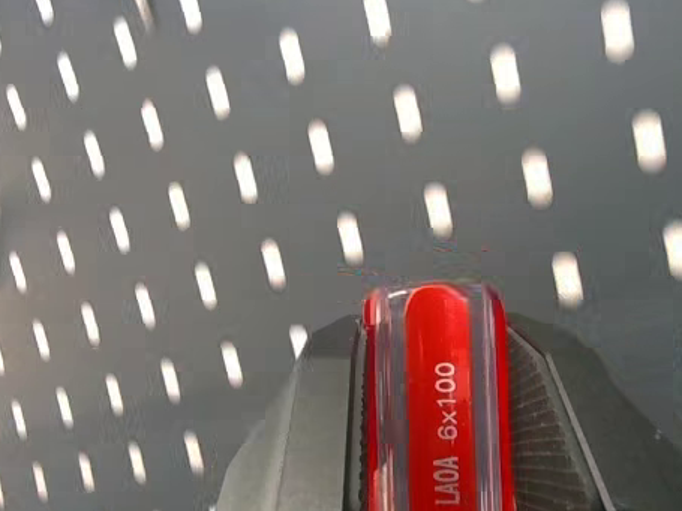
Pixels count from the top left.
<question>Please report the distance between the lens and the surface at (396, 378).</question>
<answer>Approximately 3.3 inches.</answer>
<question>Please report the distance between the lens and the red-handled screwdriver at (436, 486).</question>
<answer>Approximately 3.1 inches.</answer>
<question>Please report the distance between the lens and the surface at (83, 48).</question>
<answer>Approximately 6.9 inches.</answer>
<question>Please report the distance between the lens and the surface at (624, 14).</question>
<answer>Approximately 4.7 inches.</answer>
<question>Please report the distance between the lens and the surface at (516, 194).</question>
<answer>Approximately 5.1 inches.</answer>
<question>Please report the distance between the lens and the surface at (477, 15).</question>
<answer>Approximately 5.1 inches.</answer>
